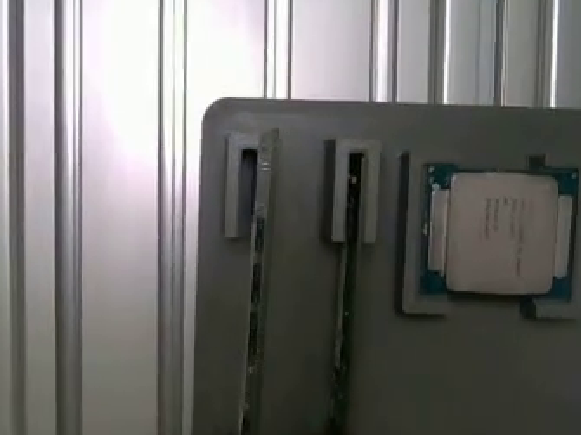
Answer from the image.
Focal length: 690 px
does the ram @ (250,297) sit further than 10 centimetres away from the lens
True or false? True
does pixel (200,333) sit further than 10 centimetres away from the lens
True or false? True
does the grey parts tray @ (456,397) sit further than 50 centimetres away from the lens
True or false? False
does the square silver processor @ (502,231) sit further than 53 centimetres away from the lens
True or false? False
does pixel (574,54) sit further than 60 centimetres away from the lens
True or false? False
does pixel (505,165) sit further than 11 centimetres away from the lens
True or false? True
